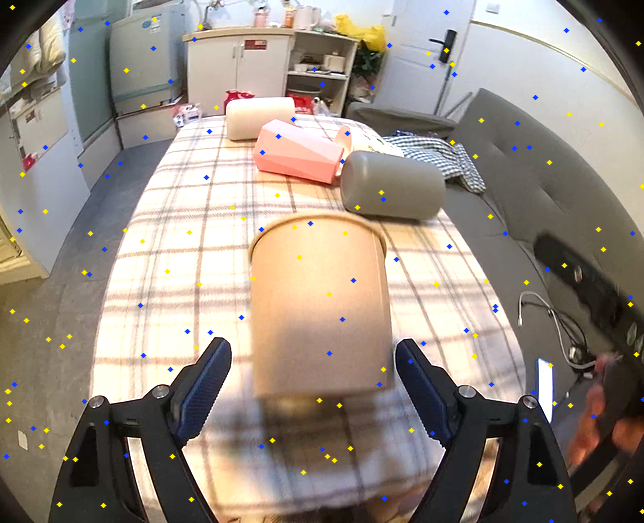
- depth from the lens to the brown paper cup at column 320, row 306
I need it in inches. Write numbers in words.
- Four inches.
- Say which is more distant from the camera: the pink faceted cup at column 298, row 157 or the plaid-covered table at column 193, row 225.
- The pink faceted cup.
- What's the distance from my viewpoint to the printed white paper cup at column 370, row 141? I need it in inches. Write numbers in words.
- Ten inches.
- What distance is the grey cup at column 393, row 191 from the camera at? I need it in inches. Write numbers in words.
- Nine inches.
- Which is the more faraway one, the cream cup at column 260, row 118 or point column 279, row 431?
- The cream cup at column 260, row 118.
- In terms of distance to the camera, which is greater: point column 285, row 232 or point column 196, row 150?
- Point column 196, row 150.
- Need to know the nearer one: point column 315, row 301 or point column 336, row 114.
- Point column 315, row 301.
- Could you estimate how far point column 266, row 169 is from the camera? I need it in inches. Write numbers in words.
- Eleven inches.
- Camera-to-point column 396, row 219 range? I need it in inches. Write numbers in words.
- Eleven inches.
